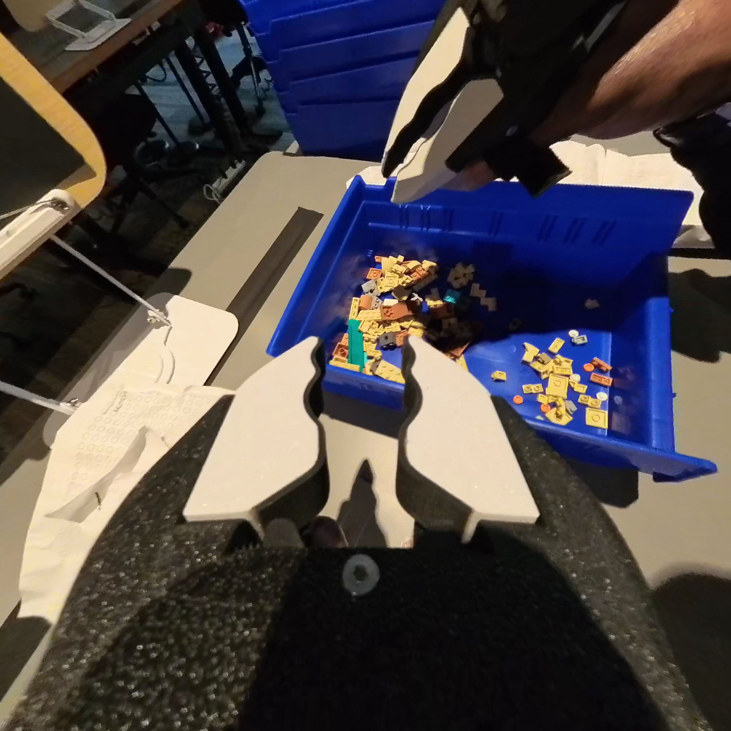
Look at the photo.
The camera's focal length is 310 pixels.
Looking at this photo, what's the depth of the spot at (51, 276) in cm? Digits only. 181.4
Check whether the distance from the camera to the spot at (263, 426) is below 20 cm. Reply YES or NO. YES
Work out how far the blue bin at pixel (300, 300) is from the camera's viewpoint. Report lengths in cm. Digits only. 26.2
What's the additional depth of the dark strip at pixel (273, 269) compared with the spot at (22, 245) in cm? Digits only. 16.0
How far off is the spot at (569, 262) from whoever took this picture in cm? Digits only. 30.9
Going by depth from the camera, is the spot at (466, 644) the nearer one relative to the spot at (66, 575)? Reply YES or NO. YES
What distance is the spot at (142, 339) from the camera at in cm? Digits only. 39.6
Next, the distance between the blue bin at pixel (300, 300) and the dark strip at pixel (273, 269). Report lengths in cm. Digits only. 18.8
